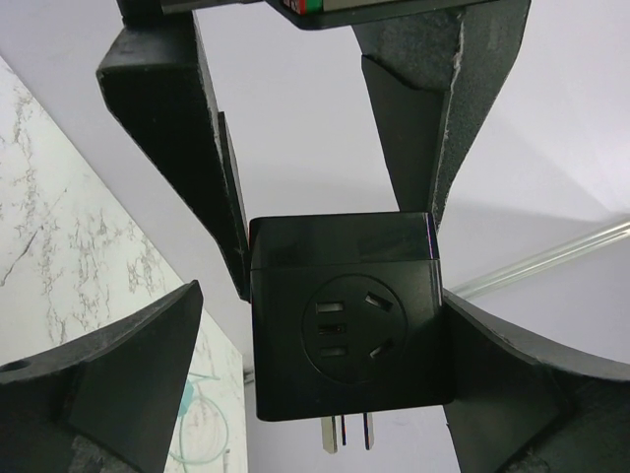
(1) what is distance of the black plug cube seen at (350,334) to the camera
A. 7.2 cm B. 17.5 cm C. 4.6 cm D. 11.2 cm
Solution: D. 11.2 cm
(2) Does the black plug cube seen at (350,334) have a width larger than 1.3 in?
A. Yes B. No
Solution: A. Yes
